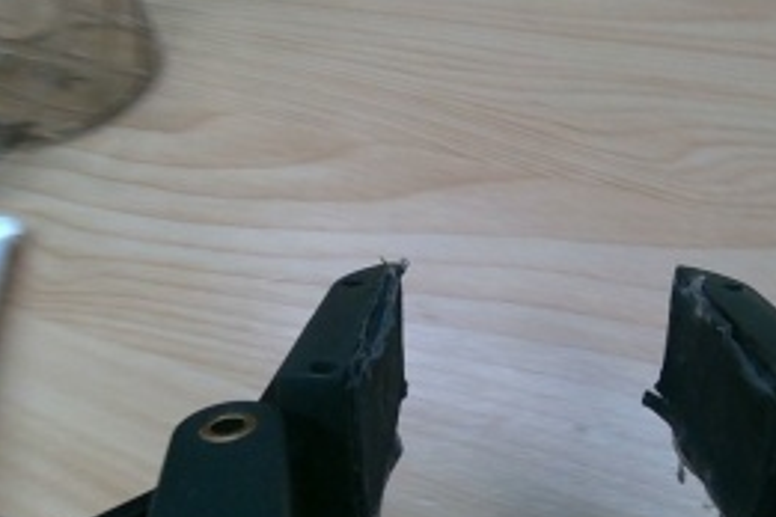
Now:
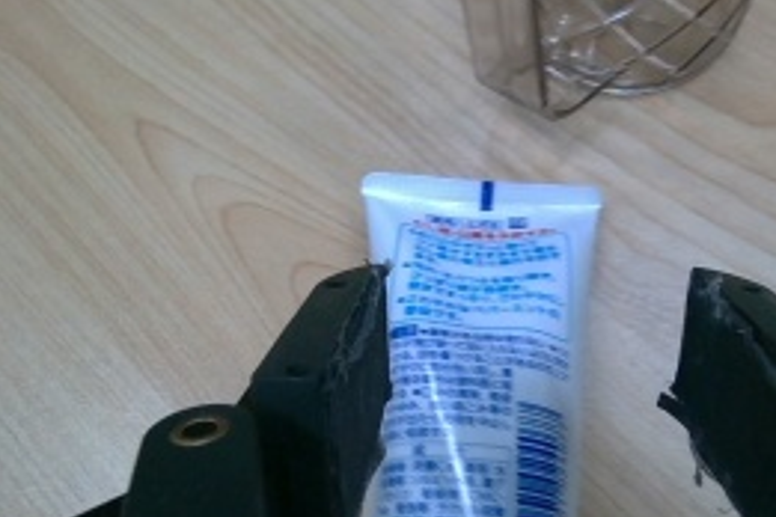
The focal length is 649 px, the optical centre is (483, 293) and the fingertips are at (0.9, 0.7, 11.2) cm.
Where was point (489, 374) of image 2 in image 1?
out of view
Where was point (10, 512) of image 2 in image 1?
out of view
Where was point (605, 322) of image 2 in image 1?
[23, 321]
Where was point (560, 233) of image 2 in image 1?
out of view
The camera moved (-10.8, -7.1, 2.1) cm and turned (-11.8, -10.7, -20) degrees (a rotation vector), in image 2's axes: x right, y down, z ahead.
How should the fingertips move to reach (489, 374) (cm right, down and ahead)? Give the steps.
In image 1: out of view, so can't triangulate
Estimated depth ≈ 13.0 cm
Right of the camera = (x - centre x) * depth / focal length = (489 - 483) * 13.0 / 649 = 0.1 cm
Down from the camera = (y - centre y) * depth / focal length = (374 - 293) * 13.0 / 649 = 1.6 cm
From the fingertips = (right, down, depth) - fingertips = (0.1, 1.6, 13.0) - (0.9, 0.7, 11.2) = (-0.8, 0.9, 1.8) cm
Would the fingertips close on that exact spot? maybe
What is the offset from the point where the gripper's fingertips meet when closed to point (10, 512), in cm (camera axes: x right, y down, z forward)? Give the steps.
In image 1: out of view, so can't triangulate
Estimated depth ≈ 15.3 cm
Right of the camera ≈ -11.3 cm
Down from the camera ≈ 5.2 cm
From the fingertips = (right, down, depth) - fingertips = (-11.3, 5.2, 15.3) - (0.9, 0.7, 11.2) = (-12.2, 4.5, 4.1) cm
Would the fingertips close on that exact spot? no
